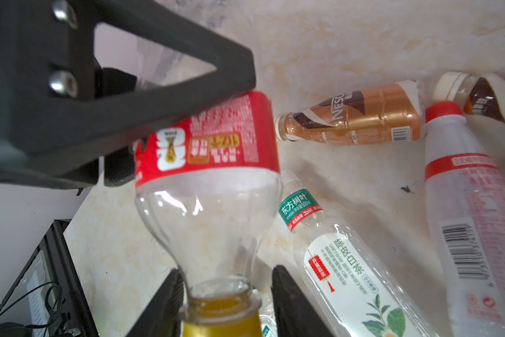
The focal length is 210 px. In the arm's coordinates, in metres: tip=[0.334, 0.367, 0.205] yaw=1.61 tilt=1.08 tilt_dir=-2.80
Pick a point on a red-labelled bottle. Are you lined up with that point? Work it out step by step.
Red-labelled bottle: pixel (210, 146)
Spot straight below the gripper: (224, 278)
Gap right in the image ≈ 0.017 m (measured in the arm's xy plane; from this camera angle, the point appears left of the landing spot)
Gap up in the image ≈ 0.036 m
Image right, in the arm's axes = (cos(yaw), sin(yaw)) = (cos(1.61), sin(1.61)) = (-0.039, 0.999)
Image up, in the arm's axes = (-sin(yaw), cos(yaw)) = (-0.999, -0.039)
Move = gap right * image right + gap up * image up = 0.017 * (-0.039, 0.999) + 0.036 * (-0.999, -0.039) = (-0.037, 0.016) m
Target = tip + move = (0.334, 0.367) + (-0.037, 0.016) = (0.297, 0.383) m
Length of the move = sqrt((-0.037)^2 + 0.016^2) = 0.040 m
Lined up (within 0.02 m)? 0.040 >= 0.02, so no
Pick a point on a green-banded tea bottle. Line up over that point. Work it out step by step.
Green-banded tea bottle: pixel (343, 272)
Spot straight below the gripper: (224, 278)
Gap right in the image ≈ 0.042 m
Gap up in the image ≈ 0.007 m
Image right, in the arm's axes = (cos(yaw), sin(yaw)) = (cos(1.61), sin(1.61)) = (-0.039, 0.999)
Image up, in the arm's axes = (-sin(yaw), cos(yaw)) = (-0.999, -0.039)
Move = gap right * image right + gap up * image up = 0.042 * (-0.039, 0.999) + 0.007 * (-0.999, -0.039) = (-0.009, 0.042) m
Target = tip + move = (0.334, 0.367) + (-0.009, 0.042) = (0.325, 0.409) m
Length of the move = sqrt((-0.009)^2 + 0.042^2) = 0.043 m
Already lined up (within 0.02 m)? 0.043 >= 0.02, so no
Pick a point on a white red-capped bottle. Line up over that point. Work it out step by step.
White red-capped bottle: pixel (472, 223)
Spot straight below the gripper: (224, 278)
Gap right in the image ≈ 0.134 m
Gap up in the image ≈ 0.035 m
Image right, in the arm's axes = (cos(yaw), sin(yaw)) = (cos(1.61), sin(1.61)) = (-0.039, 0.999)
Image up, in the arm's axes = (-sin(yaw), cos(yaw)) = (-0.999, -0.039)
Move = gap right * image right + gap up * image up = 0.134 * (-0.039, 0.999) + 0.035 * (-0.999, -0.039) = (-0.040, 0.133) m
Target = tip + move = (0.334, 0.367) + (-0.040, 0.133) = (0.294, 0.500) m
Length of the move = sqrt((-0.040)^2 + 0.133^2) = 0.139 m
Already lined up (within 0.02 m)? 0.139 >= 0.02, so no
